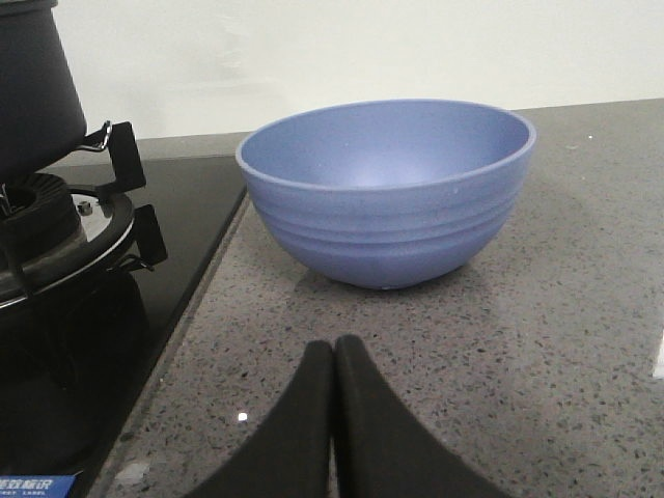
- The surface at column 64, row 18 and the surface at column 476, row 237: which is further from the camera?
A: the surface at column 64, row 18
B: the surface at column 476, row 237
- A: the surface at column 64, row 18
- Say the depth of the surface at column 381, row 306.
A: 25.4 centimeters
B: 14.2 centimeters
C: 7.9 centimeters
- A: 25.4 centimeters
- Length of the straight line joining the surface at column 470, row 190 and the surface at column 149, row 432?
A: 25.2 centimeters
B: 9.6 centimeters
C: 15.6 centimeters
D: 5.9 centimeters
- C: 15.6 centimeters
- Who's farther from the camera here, the surface at column 470, row 190 or the surface at column 635, row 281?
A: the surface at column 470, row 190
B: the surface at column 635, row 281
- B: the surface at column 635, row 281
- Could you estimate how far the surface at column 149, row 432 is from the camera?
A: 68.4 centimeters
B: 36.5 centimeters
C: 19.5 centimeters
- C: 19.5 centimeters
- how about the surface at column 24, row 70, is it farther than 50 centimeters from the camera
A: No
B: Yes
- A: No
- What is the Euclidean distance between the surface at column 24, row 70 and the surface at column 476, row 237?
A: 24.5 centimeters
B: 36.1 centimeters
- A: 24.5 centimeters
